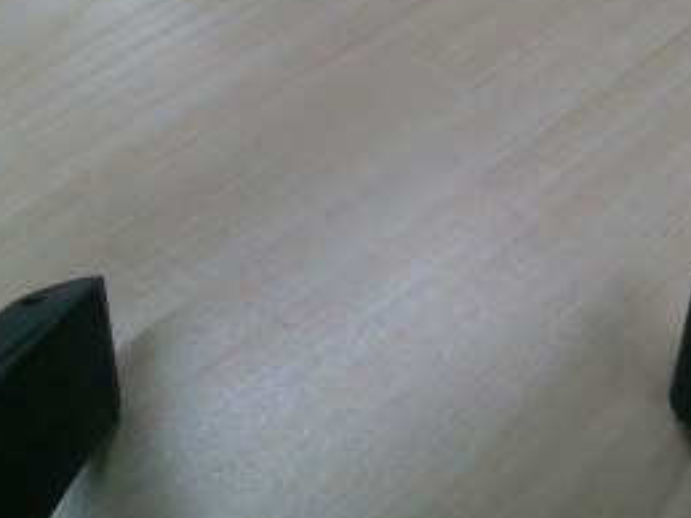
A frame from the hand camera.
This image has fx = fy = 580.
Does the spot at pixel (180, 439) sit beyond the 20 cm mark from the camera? no
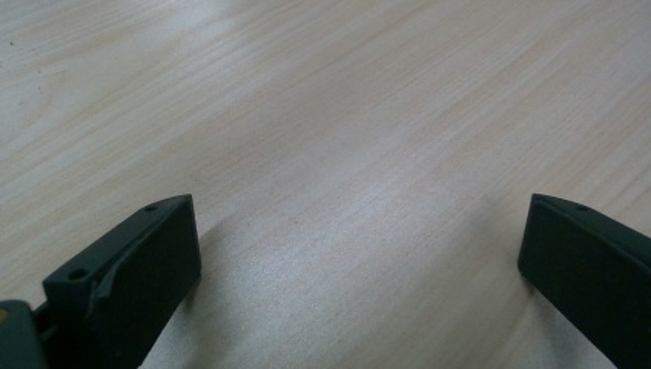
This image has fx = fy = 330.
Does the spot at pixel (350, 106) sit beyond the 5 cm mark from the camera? yes
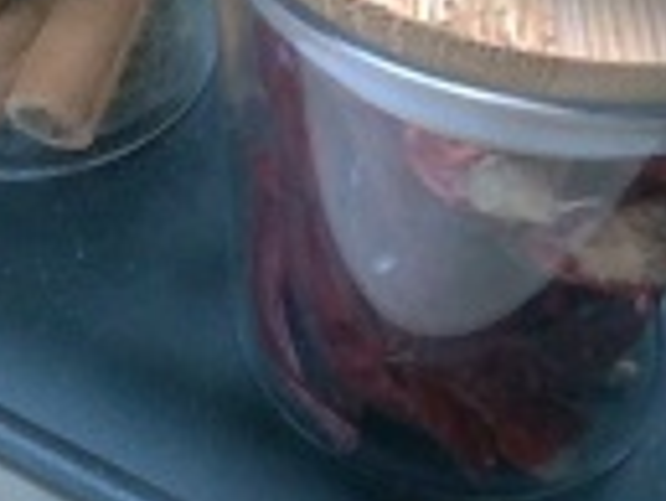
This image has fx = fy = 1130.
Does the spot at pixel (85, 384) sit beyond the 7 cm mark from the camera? yes
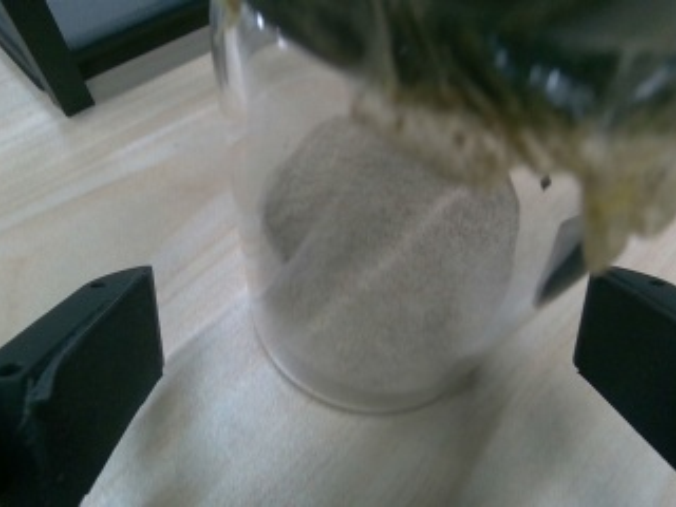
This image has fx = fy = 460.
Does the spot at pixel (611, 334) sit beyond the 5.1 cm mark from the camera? yes
